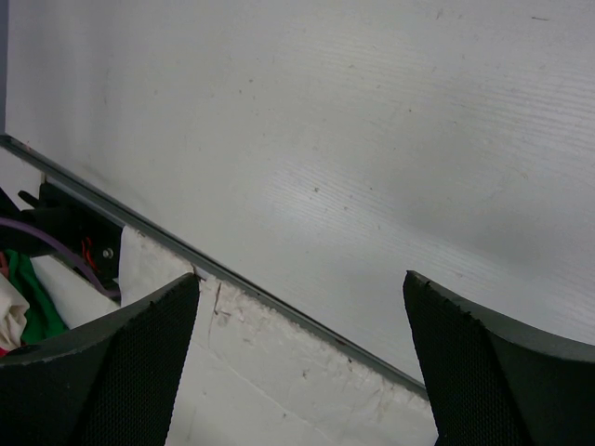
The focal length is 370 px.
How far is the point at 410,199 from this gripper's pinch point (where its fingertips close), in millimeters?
162

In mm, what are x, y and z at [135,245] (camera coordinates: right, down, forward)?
(-208, 21, 445)

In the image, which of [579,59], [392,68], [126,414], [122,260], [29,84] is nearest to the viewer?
[126,414]

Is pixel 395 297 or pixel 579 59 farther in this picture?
pixel 395 297

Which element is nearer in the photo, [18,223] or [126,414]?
[126,414]

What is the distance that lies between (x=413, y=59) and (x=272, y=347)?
28.3cm

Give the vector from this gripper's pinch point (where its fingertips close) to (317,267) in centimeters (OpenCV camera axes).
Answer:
(1.3, 1.7, 18.3)

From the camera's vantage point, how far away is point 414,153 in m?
0.276

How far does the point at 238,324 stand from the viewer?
1.251 ft

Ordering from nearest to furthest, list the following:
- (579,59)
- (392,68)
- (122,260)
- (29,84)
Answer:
(579,59) → (392,68) → (122,260) → (29,84)

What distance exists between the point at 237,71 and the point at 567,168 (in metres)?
0.284

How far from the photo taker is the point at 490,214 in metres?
0.255

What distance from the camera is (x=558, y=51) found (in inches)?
8.84

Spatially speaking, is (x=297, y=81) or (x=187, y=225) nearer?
(x=297, y=81)

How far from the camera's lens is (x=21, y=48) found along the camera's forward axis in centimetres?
54.4

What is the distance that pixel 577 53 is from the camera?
8.66 inches

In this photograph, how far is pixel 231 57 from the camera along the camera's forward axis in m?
0.350

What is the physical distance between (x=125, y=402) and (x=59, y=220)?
18.61 inches

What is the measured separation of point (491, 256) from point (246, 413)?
0.300 meters

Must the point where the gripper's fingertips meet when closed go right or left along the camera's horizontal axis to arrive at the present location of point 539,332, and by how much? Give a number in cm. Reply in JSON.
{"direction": "right", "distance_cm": 5.9}

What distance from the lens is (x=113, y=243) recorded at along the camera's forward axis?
1.526ft

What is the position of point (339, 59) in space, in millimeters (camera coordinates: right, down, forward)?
(28, -138, 296)

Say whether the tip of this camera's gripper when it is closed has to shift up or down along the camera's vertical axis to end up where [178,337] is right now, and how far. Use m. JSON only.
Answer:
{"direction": "down", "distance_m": 0.019}

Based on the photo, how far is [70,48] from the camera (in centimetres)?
48.2

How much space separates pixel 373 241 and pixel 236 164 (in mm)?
157

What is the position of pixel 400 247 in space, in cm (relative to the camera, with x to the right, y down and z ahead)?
(7.6, 1.5, 29.1)

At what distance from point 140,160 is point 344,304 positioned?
0.298 m
